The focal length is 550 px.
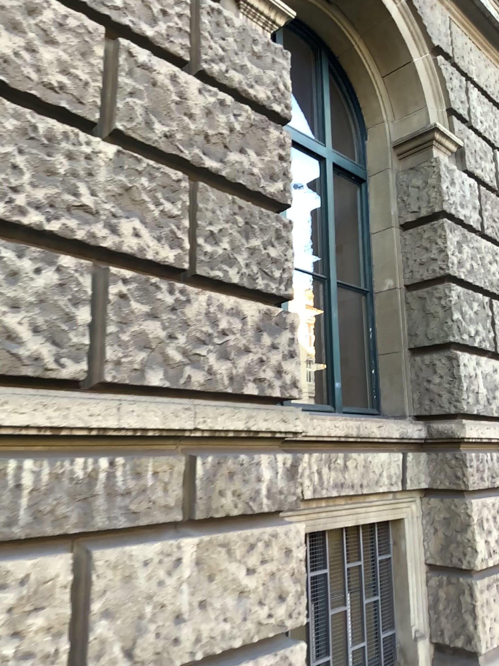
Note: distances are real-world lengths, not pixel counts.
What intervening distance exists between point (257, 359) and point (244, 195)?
0.81 meters

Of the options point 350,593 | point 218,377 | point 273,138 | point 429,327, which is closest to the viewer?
point 218,377

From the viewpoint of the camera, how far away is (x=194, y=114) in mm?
2559

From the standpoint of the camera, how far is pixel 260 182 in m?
2.80

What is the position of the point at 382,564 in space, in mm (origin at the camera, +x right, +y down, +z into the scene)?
(917, 1637, 3789)

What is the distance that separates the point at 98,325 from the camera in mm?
2047

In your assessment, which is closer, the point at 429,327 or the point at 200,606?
the point at 200,606

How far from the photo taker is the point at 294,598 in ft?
8.07

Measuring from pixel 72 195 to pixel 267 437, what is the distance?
1.42m

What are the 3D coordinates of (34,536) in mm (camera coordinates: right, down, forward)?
(-682, 667, 1754)

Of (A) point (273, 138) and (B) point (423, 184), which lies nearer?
(A) point (273, 138)

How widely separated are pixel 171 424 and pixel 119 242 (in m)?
0.74

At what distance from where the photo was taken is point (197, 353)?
7.68ft

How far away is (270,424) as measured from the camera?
2566mm

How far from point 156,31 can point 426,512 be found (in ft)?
11.0

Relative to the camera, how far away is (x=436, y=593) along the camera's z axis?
12.3 ft

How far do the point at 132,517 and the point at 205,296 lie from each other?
96 centimetres

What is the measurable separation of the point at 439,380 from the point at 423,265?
899mm

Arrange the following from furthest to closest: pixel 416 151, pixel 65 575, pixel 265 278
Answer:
pixel 416 151 → pixel 265 278 → pixel 65 575

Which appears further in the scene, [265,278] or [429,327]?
[429,327]

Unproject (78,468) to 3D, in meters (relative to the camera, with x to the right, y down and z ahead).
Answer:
(-0.59, 0.49, 1.91)

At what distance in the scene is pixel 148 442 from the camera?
7.18 feet

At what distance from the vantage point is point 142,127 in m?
2.33
